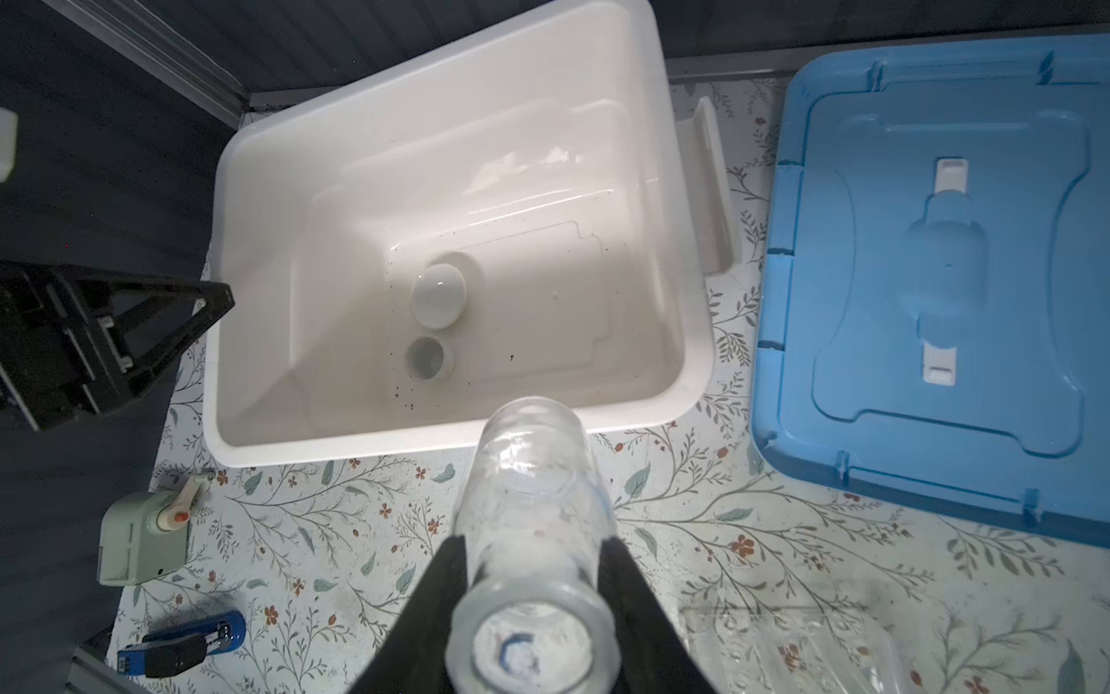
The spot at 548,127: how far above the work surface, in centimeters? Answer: Its height is 10.5 centimeters.
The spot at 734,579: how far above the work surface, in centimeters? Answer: It's 0.0 centimeters up.
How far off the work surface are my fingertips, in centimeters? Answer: I'd estimate 26.8 centimeters.
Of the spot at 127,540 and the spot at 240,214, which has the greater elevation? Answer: It's the spot at 240,214.
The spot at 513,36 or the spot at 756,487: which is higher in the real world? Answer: The spot at 513,36 is higher.
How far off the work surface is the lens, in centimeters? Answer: The camera is at 36.5 centimeters.
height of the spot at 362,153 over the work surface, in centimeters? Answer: Its height is 13.0 centimeters.
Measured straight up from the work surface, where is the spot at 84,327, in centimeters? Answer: It's 25.5 centimeters up.
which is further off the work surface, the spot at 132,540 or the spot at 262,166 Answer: The spot at 262,166 is higher.
